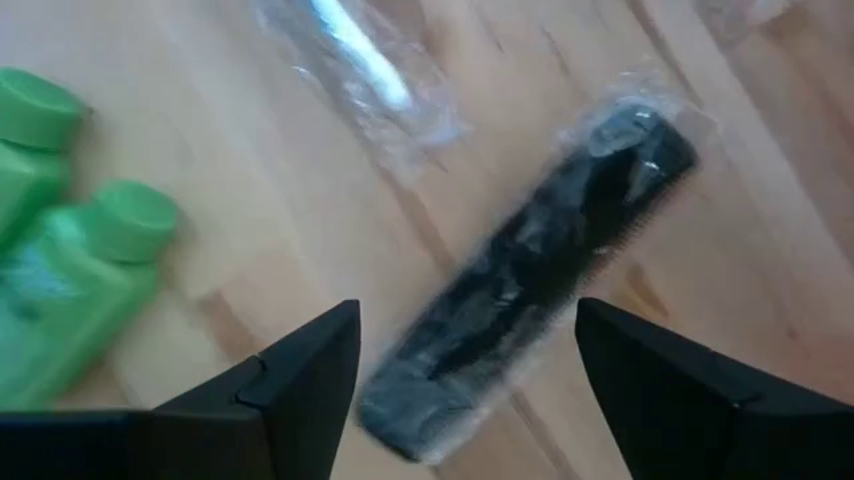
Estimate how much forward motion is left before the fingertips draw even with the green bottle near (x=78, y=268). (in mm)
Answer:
20 millimeters
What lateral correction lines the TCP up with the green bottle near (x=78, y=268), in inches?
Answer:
4.6 inches left
